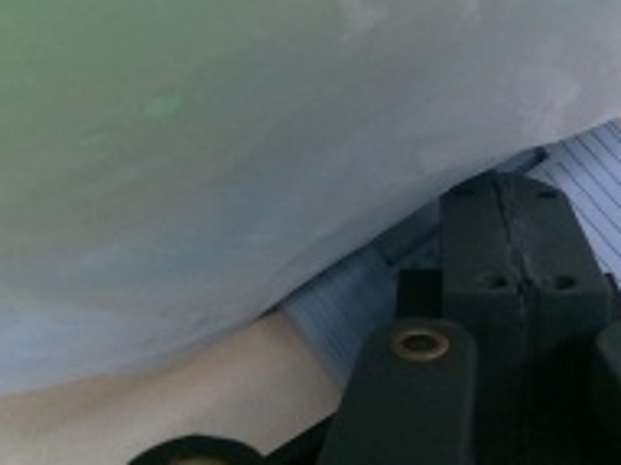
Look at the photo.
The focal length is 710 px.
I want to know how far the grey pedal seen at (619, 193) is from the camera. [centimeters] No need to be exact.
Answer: 11 centimeters
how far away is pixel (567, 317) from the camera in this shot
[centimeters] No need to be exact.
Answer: 7 centimeters
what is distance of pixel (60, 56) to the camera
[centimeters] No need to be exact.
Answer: 12 centimeters
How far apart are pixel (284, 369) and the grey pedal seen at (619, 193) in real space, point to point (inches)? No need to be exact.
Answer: 2 inches
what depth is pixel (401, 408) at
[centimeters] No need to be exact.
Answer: 6 centimeters
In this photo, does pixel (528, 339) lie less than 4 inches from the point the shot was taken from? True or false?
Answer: True
